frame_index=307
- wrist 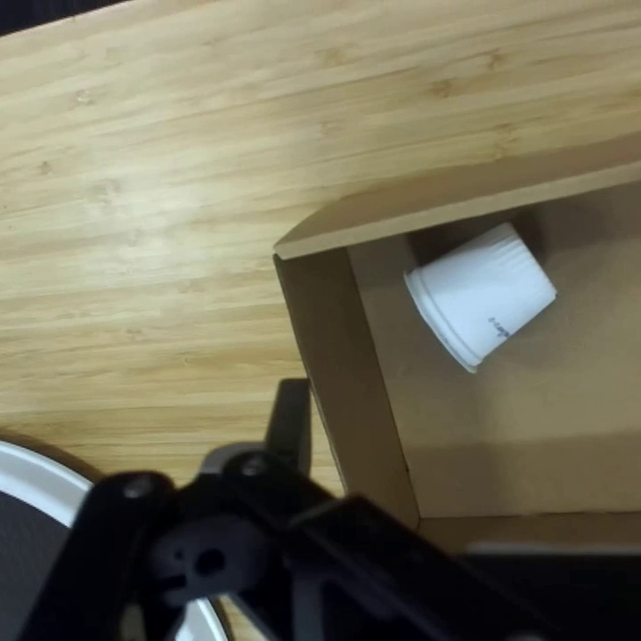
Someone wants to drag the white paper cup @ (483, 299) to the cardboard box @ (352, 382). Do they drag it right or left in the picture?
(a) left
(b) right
a
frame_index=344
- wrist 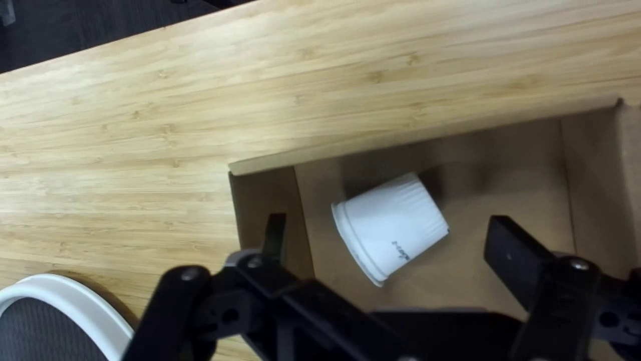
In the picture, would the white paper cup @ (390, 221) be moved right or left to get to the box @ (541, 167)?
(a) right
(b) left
a
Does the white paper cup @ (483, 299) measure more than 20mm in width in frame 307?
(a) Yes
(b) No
a
